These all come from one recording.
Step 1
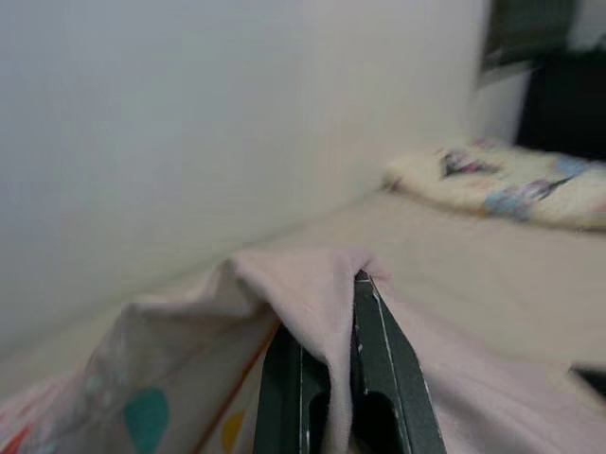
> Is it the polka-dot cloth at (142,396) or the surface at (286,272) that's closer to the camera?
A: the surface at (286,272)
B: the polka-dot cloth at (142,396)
A
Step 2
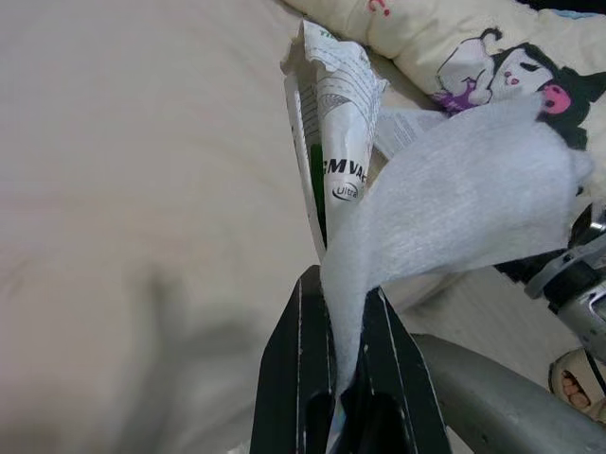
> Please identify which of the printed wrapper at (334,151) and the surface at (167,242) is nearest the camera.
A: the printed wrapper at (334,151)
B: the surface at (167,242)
A
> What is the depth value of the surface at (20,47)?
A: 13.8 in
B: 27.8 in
A
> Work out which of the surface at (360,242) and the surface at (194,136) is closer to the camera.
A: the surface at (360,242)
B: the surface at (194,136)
A
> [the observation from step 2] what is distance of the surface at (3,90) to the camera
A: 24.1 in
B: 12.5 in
B
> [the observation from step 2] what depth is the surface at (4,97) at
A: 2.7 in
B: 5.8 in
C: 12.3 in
C
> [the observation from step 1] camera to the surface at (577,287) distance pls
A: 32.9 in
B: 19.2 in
A
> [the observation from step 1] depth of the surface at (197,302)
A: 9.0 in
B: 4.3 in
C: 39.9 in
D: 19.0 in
B
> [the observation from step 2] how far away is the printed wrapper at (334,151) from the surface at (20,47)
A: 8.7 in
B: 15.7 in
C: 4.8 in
B
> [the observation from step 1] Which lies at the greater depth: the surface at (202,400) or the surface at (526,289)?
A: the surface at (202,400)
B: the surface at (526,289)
B
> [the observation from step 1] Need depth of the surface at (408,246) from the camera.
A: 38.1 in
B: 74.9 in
A
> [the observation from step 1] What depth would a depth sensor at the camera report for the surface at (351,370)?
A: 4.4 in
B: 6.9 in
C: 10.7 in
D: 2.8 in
D
